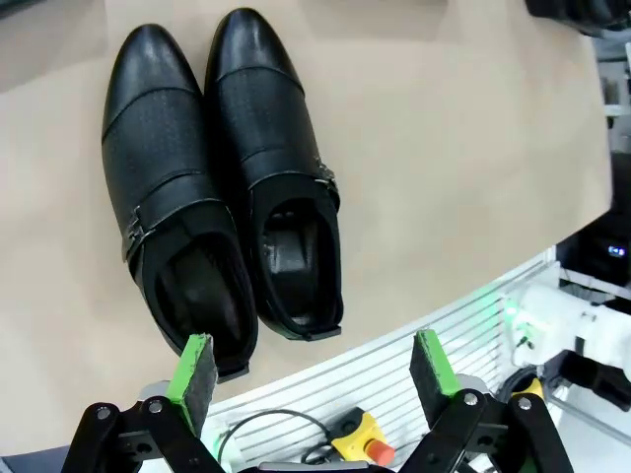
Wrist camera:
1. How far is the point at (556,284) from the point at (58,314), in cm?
Roughly 94.1 cm in a straight line.
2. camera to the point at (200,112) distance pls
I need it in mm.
Estimated at 237 mm.
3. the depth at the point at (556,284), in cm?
The point at (556,284) sits about 72.8 cm away.
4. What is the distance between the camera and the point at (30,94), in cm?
About 21.2 cm from the camera.
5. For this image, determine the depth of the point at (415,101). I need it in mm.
Depth: 360 mm.
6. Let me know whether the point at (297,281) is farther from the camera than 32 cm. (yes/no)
No.
